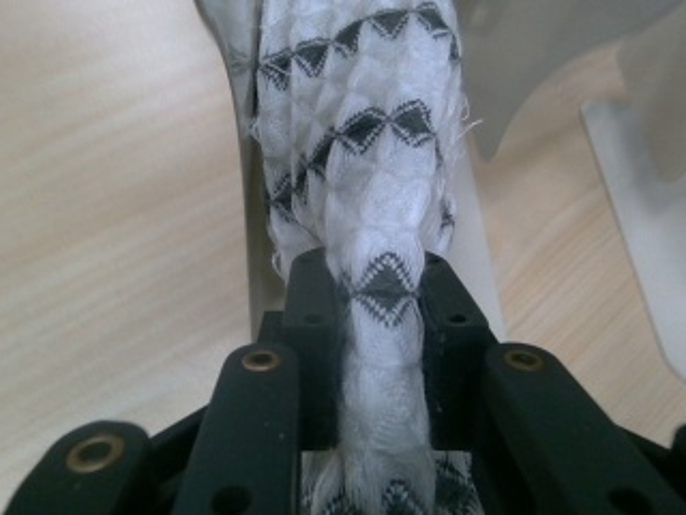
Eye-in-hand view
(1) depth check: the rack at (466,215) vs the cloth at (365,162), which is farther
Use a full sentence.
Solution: When the rack at (466,215) and the cloth at (365,162) are compared by camera distance, the farther is the rack.
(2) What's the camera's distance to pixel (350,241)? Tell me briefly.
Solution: Measured from the camera, pixel (350,241) is 8.6 cm away.
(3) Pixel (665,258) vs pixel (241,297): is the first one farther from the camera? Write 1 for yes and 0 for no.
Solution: 1
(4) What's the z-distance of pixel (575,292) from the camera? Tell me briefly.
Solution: The distance between the lens and pixel (575,292) is 17.6 cm.
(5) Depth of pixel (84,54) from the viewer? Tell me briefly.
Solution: The z-distance from the camera to pixel (84,54) is 19.2 cm.
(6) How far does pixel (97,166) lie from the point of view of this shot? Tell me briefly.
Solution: Pixel (97,166) sits 16.6 cm from the camera.
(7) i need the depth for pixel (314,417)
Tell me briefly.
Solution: Looking through the camera, pixel (314,417) is about 7.5 cm away.
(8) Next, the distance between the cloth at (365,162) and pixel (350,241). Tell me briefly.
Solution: From the cloth at (365,162) to pixel (350,241) it is 1.6 cm.
